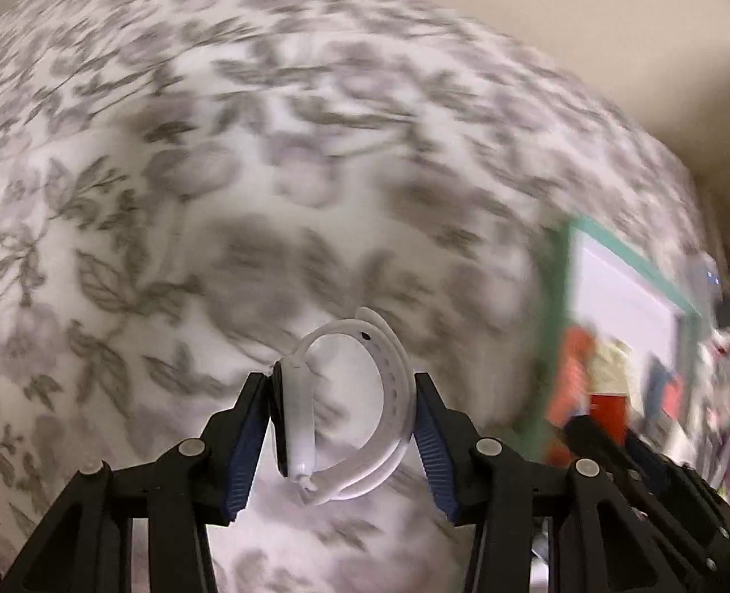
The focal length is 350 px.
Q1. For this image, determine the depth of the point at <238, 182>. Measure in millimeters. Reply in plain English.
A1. Approximately 200 mm.

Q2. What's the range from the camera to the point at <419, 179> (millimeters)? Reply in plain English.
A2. About 228 mm.

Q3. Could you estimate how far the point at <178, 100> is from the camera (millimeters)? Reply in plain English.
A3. Roughly 203 mm.

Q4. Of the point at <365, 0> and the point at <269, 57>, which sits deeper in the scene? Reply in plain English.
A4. The point at <365, 0>.

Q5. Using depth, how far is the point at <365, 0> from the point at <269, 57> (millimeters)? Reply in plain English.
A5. 154 mm or so.

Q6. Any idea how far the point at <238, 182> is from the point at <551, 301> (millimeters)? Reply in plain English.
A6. Around 226 mm.

